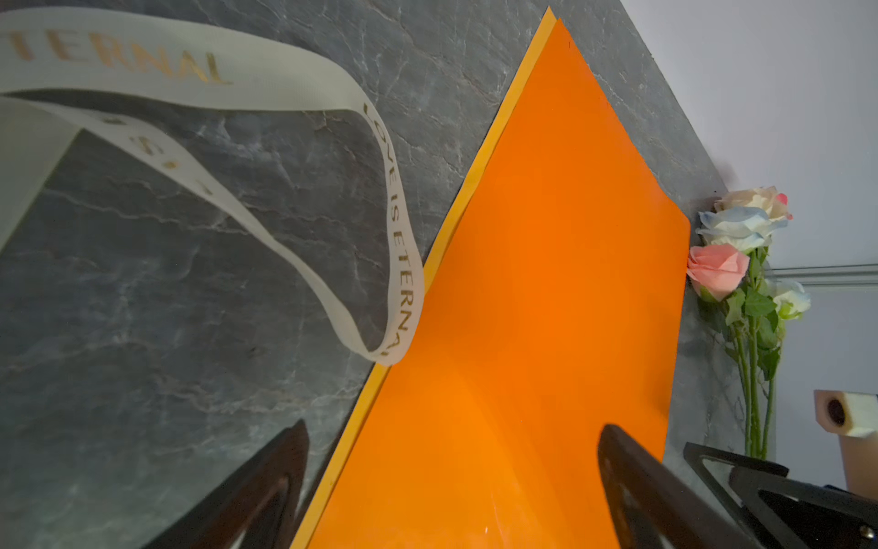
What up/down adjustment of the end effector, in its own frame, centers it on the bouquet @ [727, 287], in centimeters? down: 7.3
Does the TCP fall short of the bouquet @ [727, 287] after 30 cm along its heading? no
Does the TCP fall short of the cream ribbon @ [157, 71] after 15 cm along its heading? no
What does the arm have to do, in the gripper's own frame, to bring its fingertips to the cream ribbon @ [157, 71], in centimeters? left: 9.5, then up: 9.7, then forward: 6.0
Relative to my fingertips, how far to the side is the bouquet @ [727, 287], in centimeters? right: 30.3
